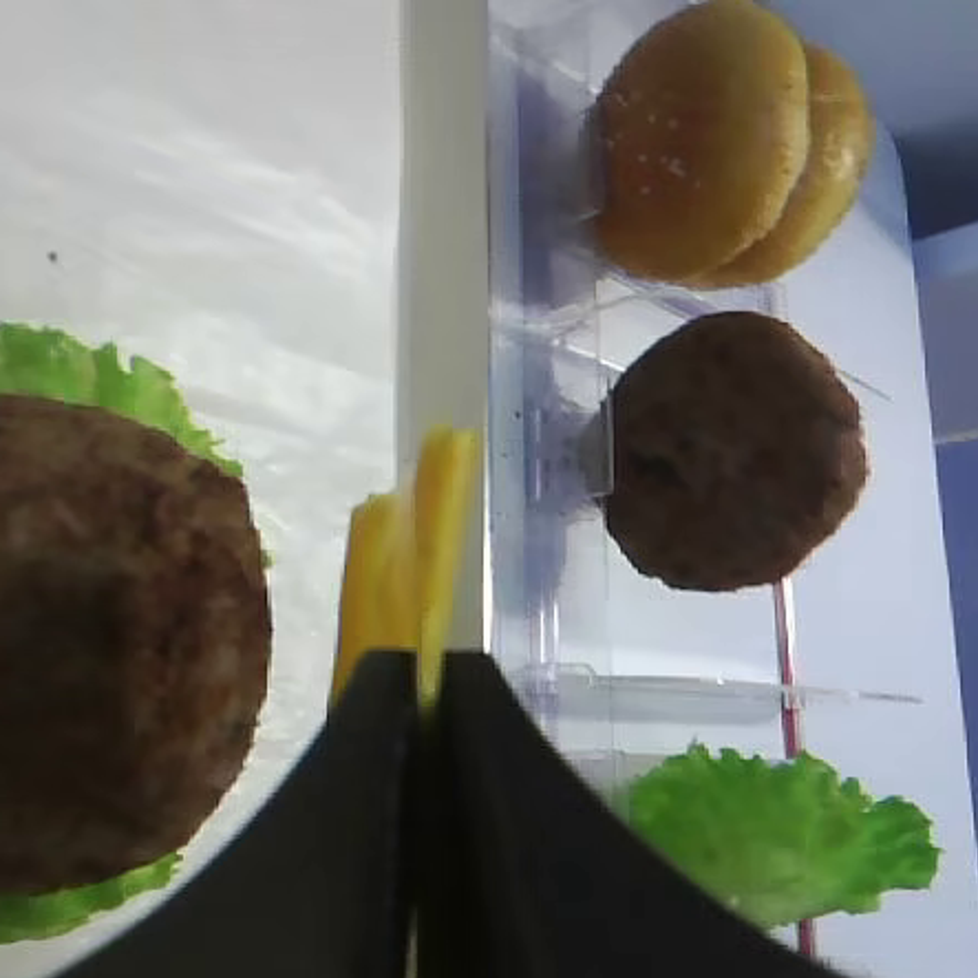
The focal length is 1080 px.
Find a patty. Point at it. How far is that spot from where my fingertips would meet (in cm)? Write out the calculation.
Where the fingertips would meet: pixel (429, 729), depth ≈ 12.1 cm
Patty: pixel (23, 623), depth ≈ 18.5 cm
Ahead = object depth - fingertip depth = 18.5 - 12.1 = 6.4 cm
Right of the fingertips ≈ -6.9 cm
Down from the fingertips ≈ -0.3 cm
Total distance = √(ahead² + right² + down²) = √(6.4² + (-6.9)² + (-0.3)²) = 9.4 cm
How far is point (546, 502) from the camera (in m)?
0.358
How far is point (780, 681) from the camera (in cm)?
45.3
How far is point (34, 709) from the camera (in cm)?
18.4
